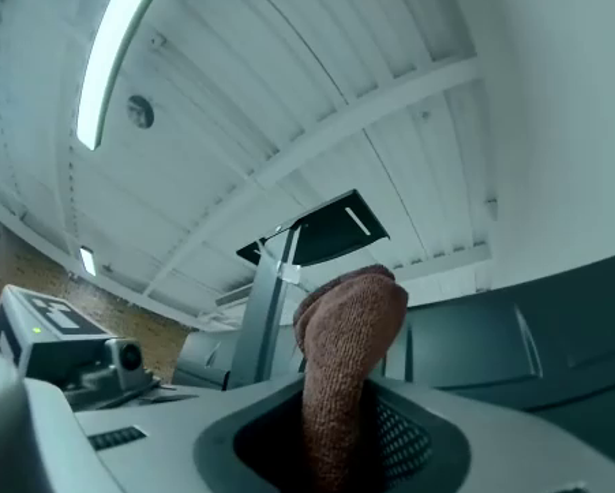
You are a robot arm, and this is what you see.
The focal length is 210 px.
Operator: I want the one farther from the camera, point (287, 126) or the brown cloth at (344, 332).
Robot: Point (287, 126)
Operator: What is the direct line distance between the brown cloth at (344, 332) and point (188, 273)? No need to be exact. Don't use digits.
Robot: Three hundred forty-four centimetres
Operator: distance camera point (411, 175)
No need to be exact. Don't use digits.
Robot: One hundred thirty centimetres
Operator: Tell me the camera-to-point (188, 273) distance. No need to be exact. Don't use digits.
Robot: Two hundred ninety-seven centimetres
